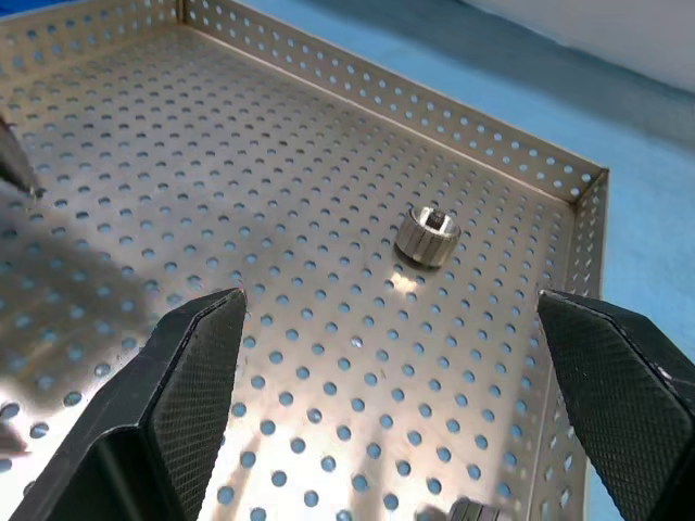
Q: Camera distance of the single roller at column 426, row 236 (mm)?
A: roughly 248 millimetres
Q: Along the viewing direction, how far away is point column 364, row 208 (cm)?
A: roughly 28.7 centimetres
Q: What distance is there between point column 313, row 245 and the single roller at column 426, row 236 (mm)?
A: roughly 67 millimetres
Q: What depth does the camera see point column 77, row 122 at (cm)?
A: roughly 27.7 centimetres
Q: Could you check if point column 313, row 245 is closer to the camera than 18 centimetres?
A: no
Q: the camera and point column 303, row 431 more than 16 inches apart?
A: no
